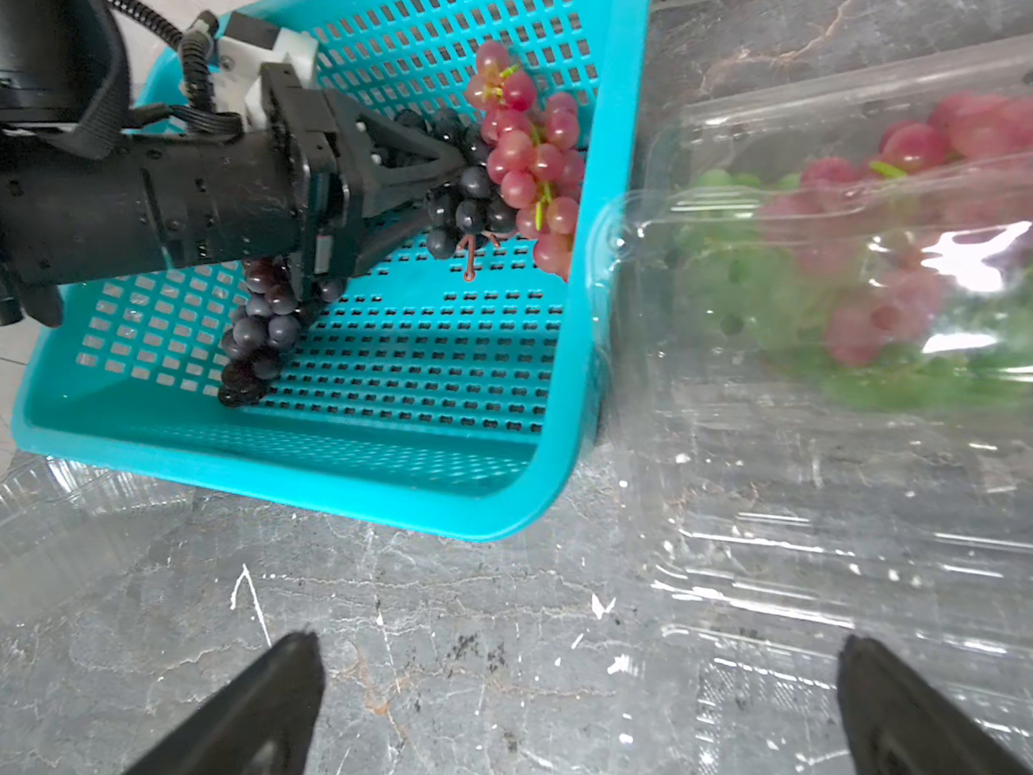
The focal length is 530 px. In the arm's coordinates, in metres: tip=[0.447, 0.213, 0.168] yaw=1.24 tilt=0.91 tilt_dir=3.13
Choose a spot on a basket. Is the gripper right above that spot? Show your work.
Basket: at (365, 490)
Spot straight below the gripper: (723, 618)
Offset right in the image: about -0.102 m
Offset up in the image: about 0.039 m
Image right, in the arm's axes = (cos(yaw), sin(yaw)) = (cos(1.24), sin(1.24)) = (0.325, 0.946)
Image up, in the arm's axes = (-sin(yaw), cos(yaw)) = (-0.946, 0.325)
Move = offset right * image right + offset up * image up = -0.102 * (0.325, 0.946) + 0.039 * (-0.946, 0.325) = (-0.070, -0.084) m
Goal = tip + move = (0.447, 0.213) + (-0.070, -0.084) = (0.377, 0.129) m
Length of the move = sqrt((-0.070)^2 + (-0.084)^2) = 0.109 m
Lined up (within 0.02 m)? 0.109 >= 0.02, so no
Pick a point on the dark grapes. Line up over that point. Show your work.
Dark grapes: at (470, 209)
Spot straight below the gripper: (723, 618)
Offset right in the image: about -0.121 m
Offset up in the image: about 0.199 m
Image right, in the arm's axes = (cos(yaw), sin(yaw)) = (cos(1.24), sin(1.24)) = (0.325, 0.946)
Image up, in the arm's axes = (-sin(yaw), cos(yaw)) = (-0.946, 0.325)
Move = offset right * image right + offset up * image up = -0.121 * (0.325, 0.946) + 0.199 * (-0.946, 0.325) = (-0.228, -0.050) m
Goal = tip + move = (0.447, 0.213) + (-0.228, -0.050) = (0.219, 0.163) m
Length of the move = sqrt((-0.228)^2 + (-0.050)^2) = 0.233 m
Lined up already (within 0.02 m)? 0.233 >= 0.02, so no
